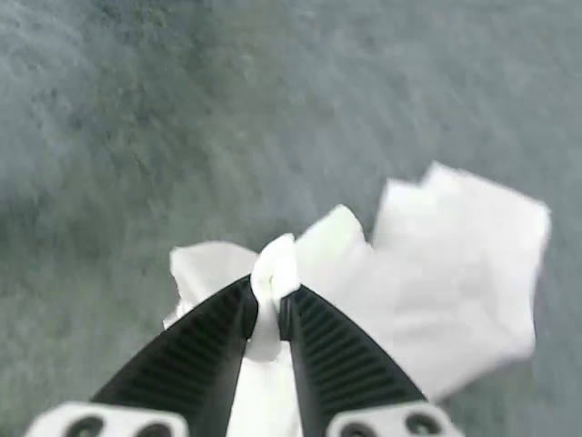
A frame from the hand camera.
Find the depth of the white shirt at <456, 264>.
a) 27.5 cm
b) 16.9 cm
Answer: a
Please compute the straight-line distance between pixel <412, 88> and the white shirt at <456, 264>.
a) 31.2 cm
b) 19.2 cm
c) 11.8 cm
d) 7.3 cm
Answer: c
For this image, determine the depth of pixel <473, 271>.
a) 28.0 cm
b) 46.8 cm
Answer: a
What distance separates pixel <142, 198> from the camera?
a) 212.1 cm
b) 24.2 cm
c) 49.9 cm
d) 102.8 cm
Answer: b
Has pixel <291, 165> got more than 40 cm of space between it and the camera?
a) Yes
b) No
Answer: b
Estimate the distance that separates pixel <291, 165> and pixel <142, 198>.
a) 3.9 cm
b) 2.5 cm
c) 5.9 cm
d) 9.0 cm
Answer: d
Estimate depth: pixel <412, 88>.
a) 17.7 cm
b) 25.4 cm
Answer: b
